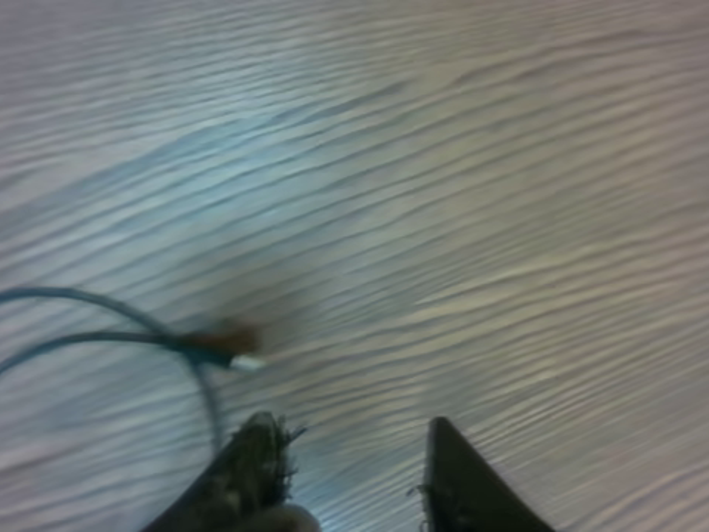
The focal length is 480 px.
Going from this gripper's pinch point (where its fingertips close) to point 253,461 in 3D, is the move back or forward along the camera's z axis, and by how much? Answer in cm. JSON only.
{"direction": "back", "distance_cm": 2.1}

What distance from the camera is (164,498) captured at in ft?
0.792

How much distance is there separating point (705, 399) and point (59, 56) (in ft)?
1.402

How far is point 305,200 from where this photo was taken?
253 mm

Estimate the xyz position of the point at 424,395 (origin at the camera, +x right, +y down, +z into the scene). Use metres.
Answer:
(0.040, 0.073, 0.270)

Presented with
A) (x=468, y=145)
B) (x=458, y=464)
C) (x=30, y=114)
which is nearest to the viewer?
(x=458, y=464)

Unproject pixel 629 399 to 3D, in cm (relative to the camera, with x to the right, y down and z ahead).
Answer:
(17.6, 8.5, 30.0)

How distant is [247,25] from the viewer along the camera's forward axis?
0.245 metres

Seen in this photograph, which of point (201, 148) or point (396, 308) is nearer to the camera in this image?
point (201, 148)

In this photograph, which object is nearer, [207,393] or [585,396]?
[207,393]

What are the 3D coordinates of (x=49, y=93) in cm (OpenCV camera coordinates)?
(-14.4, -8.1, 22.6)

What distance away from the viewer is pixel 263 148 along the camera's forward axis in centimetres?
24.8

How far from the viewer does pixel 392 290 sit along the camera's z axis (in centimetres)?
26.5

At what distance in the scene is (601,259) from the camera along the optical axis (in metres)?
0.294

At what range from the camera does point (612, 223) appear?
0.967 ft

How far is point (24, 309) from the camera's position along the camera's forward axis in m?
0.226

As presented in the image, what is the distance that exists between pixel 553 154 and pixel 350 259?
139 mm

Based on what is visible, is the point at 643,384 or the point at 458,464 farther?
the point at 643,384

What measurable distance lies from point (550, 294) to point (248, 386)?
18.2cm

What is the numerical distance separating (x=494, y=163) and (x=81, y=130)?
0.217 metres

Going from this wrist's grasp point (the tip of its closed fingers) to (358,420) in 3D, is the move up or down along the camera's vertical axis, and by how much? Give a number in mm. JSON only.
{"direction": "down", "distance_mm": 50}

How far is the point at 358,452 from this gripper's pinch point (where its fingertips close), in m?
0.181

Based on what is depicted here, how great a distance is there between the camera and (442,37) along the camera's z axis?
26.8cm

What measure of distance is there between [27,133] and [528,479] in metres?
0.326

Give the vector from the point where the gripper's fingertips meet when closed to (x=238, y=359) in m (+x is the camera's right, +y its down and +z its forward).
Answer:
(-0.058, 0.012, 0.142)

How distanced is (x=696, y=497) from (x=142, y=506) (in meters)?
0.344

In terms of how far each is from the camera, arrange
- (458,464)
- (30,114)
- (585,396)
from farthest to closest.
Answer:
(585,396)
(30,114)
(458,464)
